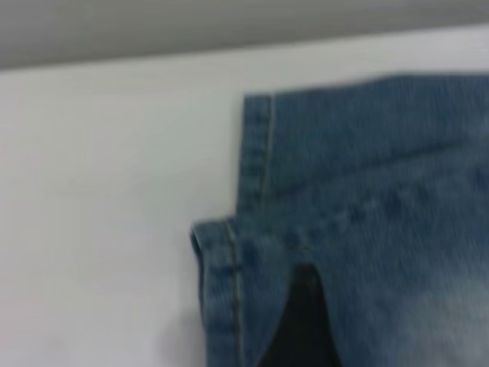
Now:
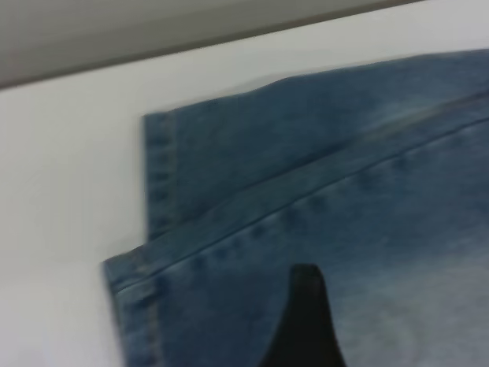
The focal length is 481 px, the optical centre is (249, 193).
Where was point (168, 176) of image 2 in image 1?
[267, 151]
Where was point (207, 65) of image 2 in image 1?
[315, 55]
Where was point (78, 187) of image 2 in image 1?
[177, 152]
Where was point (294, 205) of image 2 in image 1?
[397, 196]
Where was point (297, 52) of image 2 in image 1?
[407, 52]
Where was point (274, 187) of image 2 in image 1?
[376, 175]
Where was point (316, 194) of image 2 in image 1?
[420, 187]
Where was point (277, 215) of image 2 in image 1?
[377, 203]
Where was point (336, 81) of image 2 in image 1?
[447, 83]
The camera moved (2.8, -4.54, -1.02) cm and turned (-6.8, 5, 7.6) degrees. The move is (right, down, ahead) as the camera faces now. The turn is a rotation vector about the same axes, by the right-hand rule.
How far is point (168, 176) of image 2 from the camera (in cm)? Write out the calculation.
Same point in image 1: (267, 151)
Lens distortion: small
With the camera's turn undone = (267, 151) rotated by (6.8, -5, -7.6) degrees = (215, 93)
Shift in y = 93 − 176 = -83 px
Pixels from centre = 93 − 193 = -100 px
Depth = (focal length × move down − pixels from centre × move ahead) / shift = (481 × (-4.54) − (-100) × (-1.02)) / (-83) = (-2183.74 − 102) / (-83) = -2285.74 / (-83) = 27.5 cm
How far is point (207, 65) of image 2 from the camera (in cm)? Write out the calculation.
Same point in image 1: (315, 55)
Lens distortion: small
With the camera's turn undone = (315, 55) rotated by (6.8, -5, -7.6) degrees = (251, -13)
Shift in y = -13 − 65 = -78 px
Pixels from centre = -13 − 193 = -206 px
Depth = (focal length × move down − pixels from centre × move ahead) / shift = (481 × (-4.54) − (-206) × (-1.02)) / (-78) = (-2183.74 − 210.12) / (-78) = -2393.86 / (-78) = 30.7 cm
